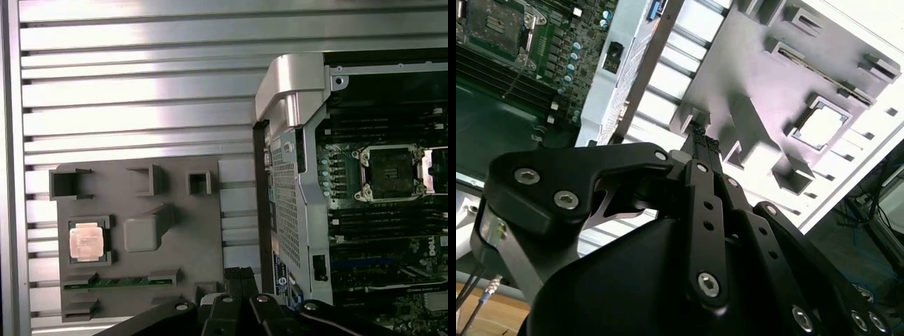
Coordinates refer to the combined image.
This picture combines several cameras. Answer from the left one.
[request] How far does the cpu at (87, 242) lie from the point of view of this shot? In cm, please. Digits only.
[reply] 36
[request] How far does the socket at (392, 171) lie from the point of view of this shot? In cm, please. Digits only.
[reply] 37
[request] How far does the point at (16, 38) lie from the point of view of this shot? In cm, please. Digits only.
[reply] 38
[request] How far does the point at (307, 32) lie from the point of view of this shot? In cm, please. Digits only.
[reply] 39
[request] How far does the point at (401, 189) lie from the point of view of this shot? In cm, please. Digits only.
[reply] 36
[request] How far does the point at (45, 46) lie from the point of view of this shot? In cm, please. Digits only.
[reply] 38
